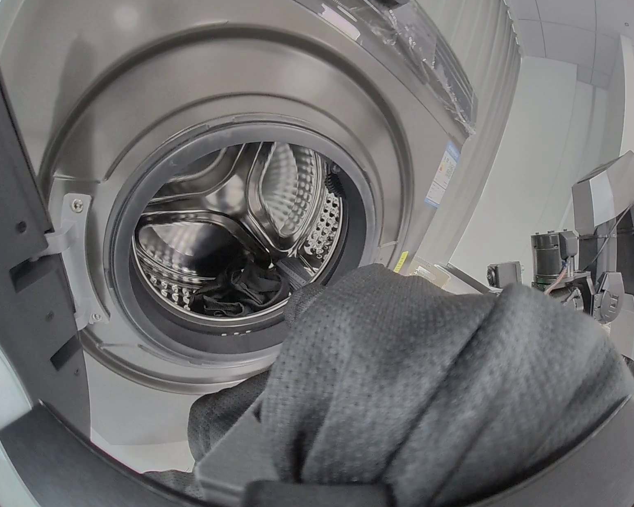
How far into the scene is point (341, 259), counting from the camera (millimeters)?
~343 mm

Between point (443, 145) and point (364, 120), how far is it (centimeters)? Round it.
~16 cm

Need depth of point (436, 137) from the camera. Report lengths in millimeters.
~248 mm

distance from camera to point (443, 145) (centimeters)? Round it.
~27 cm

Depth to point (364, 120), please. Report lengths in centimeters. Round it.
~20 cm

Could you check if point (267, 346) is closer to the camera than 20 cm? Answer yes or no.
no

